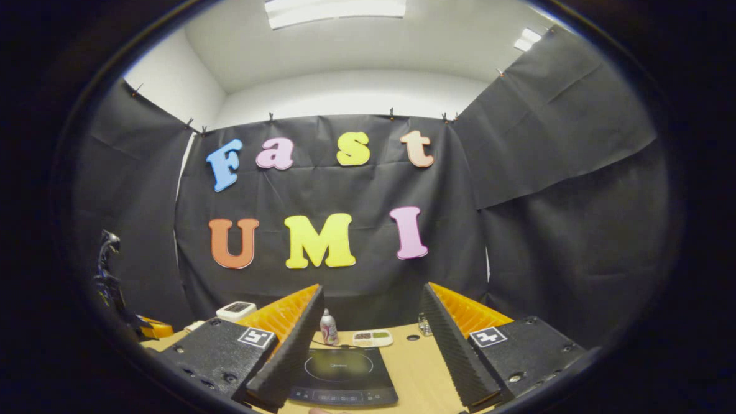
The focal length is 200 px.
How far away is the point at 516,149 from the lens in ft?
2.229

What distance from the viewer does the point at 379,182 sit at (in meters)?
1.015

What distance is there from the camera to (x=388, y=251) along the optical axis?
0.897 metres

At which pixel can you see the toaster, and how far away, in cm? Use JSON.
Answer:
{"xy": [235, 309], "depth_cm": 63.7}

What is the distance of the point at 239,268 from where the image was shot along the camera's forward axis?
825 millimetres

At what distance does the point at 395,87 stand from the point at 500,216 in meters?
1.511

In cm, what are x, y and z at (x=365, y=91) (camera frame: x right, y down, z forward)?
(-2.8, -113.3, 145.5)

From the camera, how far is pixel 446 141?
1092mm

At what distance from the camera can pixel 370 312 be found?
80.4 centimetres

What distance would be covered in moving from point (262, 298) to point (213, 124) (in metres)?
1.726

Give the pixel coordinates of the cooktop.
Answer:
(342, 377)

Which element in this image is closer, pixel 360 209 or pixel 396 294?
pixel 396 294

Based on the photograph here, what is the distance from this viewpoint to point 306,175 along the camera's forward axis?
1021 mm

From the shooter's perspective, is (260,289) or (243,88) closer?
(260,289)

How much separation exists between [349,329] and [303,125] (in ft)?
4.218

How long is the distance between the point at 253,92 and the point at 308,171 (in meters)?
1.402

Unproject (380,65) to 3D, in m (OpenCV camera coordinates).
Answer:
(0.128, -1.717, 1.622)

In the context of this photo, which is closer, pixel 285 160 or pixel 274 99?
pixel 285 160

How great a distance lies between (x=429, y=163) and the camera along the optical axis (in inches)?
41.07
